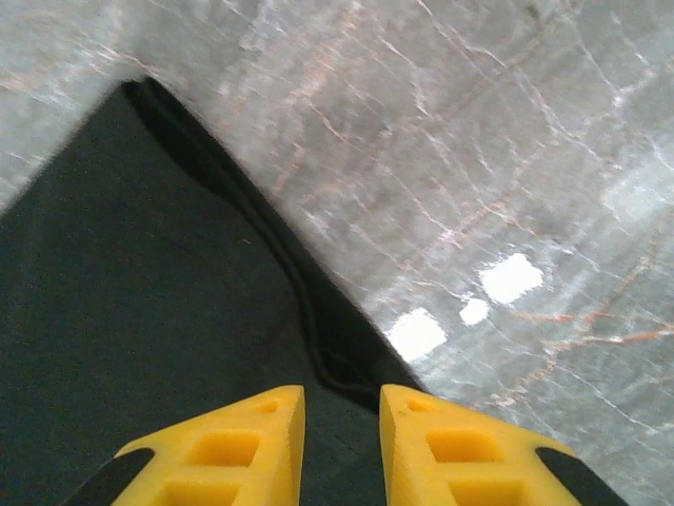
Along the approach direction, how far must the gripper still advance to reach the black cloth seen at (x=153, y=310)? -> 55 millimetres.
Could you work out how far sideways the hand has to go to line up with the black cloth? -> Left by 69 millimetres.
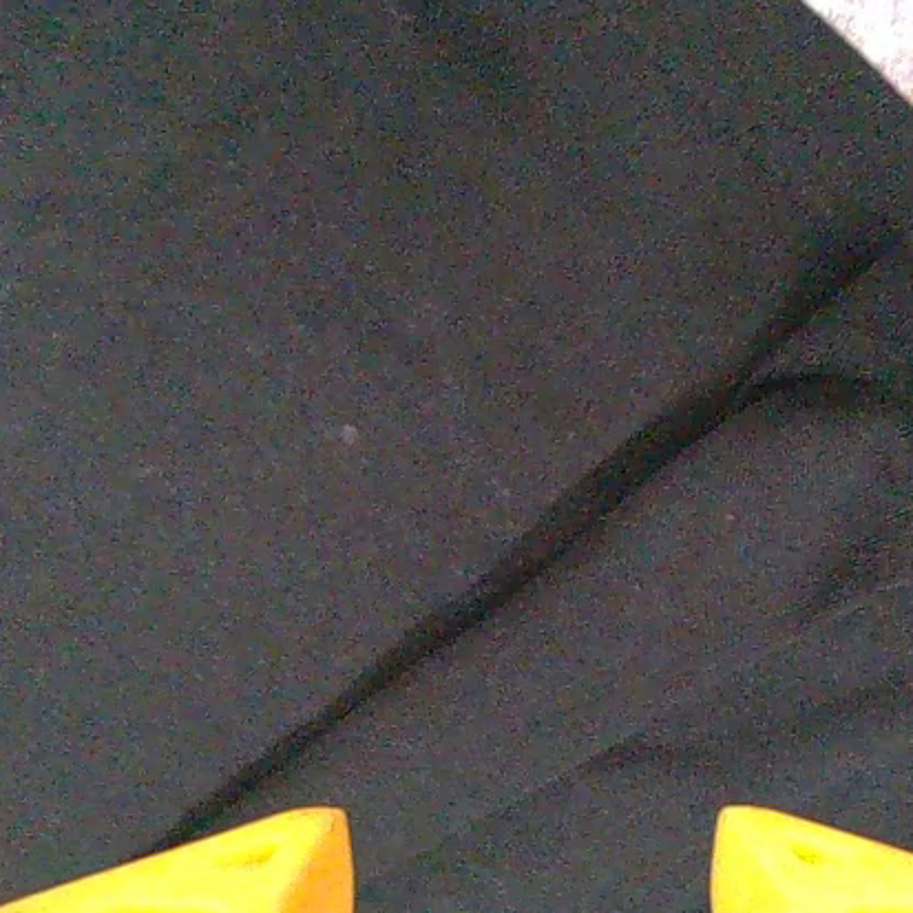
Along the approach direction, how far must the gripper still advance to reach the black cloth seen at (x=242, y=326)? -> 95 millimetres.
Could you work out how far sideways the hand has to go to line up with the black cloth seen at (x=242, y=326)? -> Left by 55 millimetres.
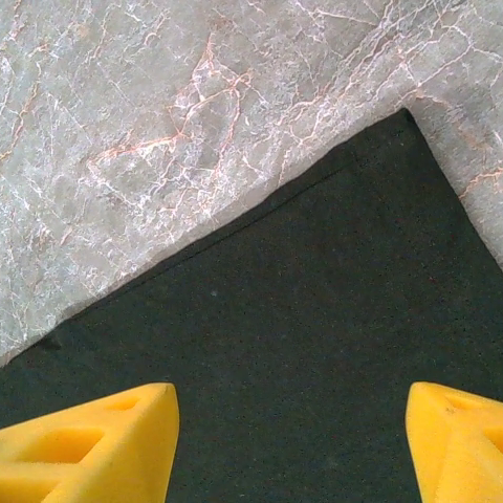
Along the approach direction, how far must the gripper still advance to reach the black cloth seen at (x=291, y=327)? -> 67 millimetres.
